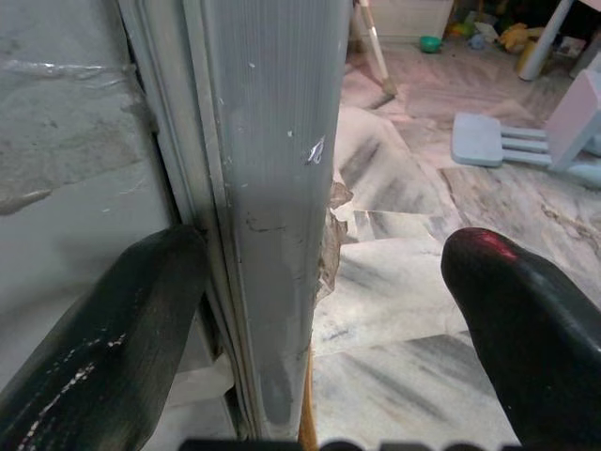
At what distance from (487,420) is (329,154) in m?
0.914

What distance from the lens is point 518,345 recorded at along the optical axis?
71 mm

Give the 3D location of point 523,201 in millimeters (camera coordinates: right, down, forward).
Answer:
(681, -77, 1186)

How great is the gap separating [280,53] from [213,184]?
0.039 meters

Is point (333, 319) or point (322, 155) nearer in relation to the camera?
point (322, 155)

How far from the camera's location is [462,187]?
121.1 centimetres

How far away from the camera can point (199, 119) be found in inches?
3.40

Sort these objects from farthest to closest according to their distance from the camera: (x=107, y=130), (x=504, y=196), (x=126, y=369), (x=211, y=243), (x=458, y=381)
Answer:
(x=504, y=196) > (x=458, y=381) > (x=211, y=243) > (x=107, y=130) > (x=126, y=369)

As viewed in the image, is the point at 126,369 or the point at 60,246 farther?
the point at 60,246

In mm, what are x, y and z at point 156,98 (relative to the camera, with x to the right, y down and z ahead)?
(-31, -27, 81)

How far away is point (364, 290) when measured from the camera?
3.172ft

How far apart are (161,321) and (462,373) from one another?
0.935 metres

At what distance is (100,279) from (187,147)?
3.6cm

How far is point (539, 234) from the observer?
1099mm

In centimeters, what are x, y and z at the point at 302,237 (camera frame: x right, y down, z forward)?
(0.0, 0.3, 11.5)

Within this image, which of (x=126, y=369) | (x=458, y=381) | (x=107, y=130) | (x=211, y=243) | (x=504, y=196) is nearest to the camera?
(x=126, y=369)

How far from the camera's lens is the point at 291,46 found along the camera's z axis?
0.251 feet

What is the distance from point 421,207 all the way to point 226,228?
1093 mm

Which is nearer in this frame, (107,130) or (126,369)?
(126,369)

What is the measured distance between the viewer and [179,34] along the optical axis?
0.073m

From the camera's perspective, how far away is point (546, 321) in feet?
0.216

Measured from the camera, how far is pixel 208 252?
0.342ft
